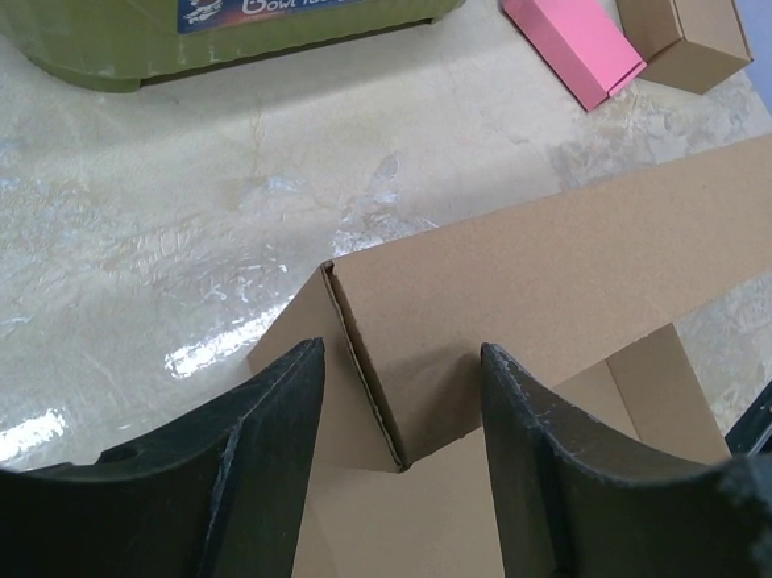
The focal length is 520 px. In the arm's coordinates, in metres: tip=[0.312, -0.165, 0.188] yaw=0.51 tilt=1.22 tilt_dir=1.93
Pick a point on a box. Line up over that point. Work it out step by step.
Box: at (553, 8)
Spot straight below the gripper: (400, 350)
Gap right in the image ≈ 0.199 m
Gap up in the image ≈ 0.354 m
Image right, in the arm's axes = (cos(yaw), sin(yaw)) = (cos(0.51), sin(0.51)) = (0.873, 0.488)
Image up, in the arm's axes = (-sin(yaw), cos(yaw)) = (-0.488, 0.873)
Move = gap right · image right + gap up · image up = 0.199 · (0.873, 0.488) + 0.354 · (-0.488, 0.873) = (0.001, 0.406) m
New position = tip + move = (0.312, -0.165) + (0.001, 0.406) = (0.313, 0.241) m
Length of the move = √(0.001² + 0.406²) = 0.406 m
Lined up to begin with (within 0.02 m)? 0.406 ≥ 0.02, so no
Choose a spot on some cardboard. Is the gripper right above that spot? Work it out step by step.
Cardboard: at (561, 278)
Spot straight below the gripper: (400, 350)
Gap right in the image ≈ 0.055 m
Gap up in the image ≈ 0.027 m
Image right, in the arm's axes = (cos(yaw), sin(yaw)) = (cos(0.51), sin(0.51)) = (0.873, 0.488)
Image up, in the arm's axes = (-sin(yaw), cos(yaw)) = (-0.488, 0.873)
Move = gap right · image right + gap up · image up = 0.055 · (0.873, 0.488) + 0.027 · (-0.488, 0.873) = (0.035, 0.050) m
New position = tip + move = (0.312, -0.165) + (0.035, 0.050) = (0.347, -0.115) m
Length of the move = √(0.035² + 0.050²) = 0.061 m
Lined up (within 0.02 m)? 0.061 ≥ 0.02, so no
